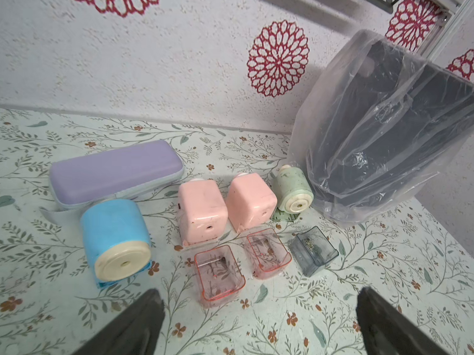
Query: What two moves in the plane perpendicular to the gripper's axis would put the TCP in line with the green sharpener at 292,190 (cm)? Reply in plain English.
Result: Aligning the claw with the green sharpener at 292,190 in gripper coordinates takes 4.4cm to the right and 7.6cm down.
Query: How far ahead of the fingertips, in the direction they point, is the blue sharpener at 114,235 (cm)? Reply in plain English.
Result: Along the gripper's pointing direction, the blue sharpener at 114,235 lies ahead of the fingertips by 9.2cm.
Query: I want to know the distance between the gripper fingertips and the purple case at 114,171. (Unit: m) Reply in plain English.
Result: The purple case at 114,171 sits 0.295m from the gripper's fingertips.
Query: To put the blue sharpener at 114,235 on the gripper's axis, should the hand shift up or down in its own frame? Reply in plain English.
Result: To aim directly at the blue sharpener at 114,235, the end effector must shift, in its own frame, down.
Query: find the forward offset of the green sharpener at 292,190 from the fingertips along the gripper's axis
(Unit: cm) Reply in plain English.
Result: Counting only the direction the gripper points, the green sharpener at 292,190 is ahead of the jaw tips by 23.0cm.
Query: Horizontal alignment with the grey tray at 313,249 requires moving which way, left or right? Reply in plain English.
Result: Horizontally, the grey tray at 313,249 is offset from the gripper to the right.
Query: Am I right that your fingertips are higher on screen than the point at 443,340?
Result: Yes.
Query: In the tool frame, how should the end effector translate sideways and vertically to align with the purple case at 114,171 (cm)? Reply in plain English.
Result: Aligning the claw with the purple case at 114,171 in the tool frame takes 21.1cm to the left and 3.1cm down.
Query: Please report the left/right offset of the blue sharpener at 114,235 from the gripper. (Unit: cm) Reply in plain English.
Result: The side-to-side move that centers the gripper on the blue sharpener at 114,235 is 14.3cm to the left.
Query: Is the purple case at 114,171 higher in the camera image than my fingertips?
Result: Yes.
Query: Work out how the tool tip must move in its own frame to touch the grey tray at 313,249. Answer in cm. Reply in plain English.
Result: The fingertips will meet the grey tray at 313,249 after a gripper-frame move of 8.3cm to the right, 17.3cm down and 20.8cm forward.
